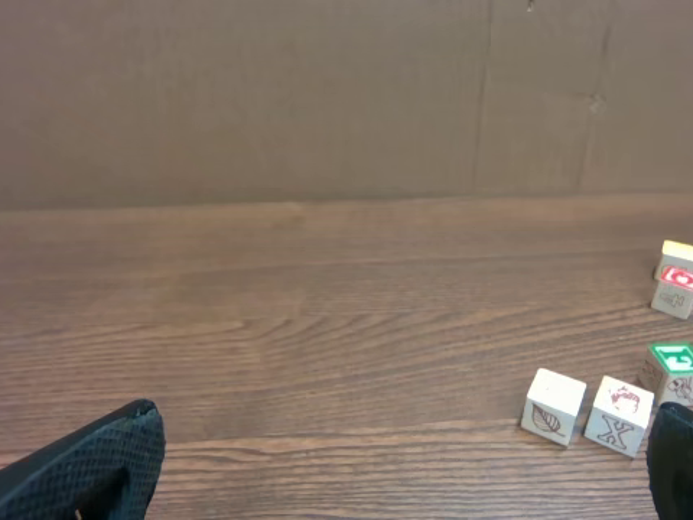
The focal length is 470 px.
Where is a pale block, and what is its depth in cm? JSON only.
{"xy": [558, 390], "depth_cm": 28.7}
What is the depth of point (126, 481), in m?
0.074
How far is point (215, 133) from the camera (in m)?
0.555
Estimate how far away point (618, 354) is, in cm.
35.9
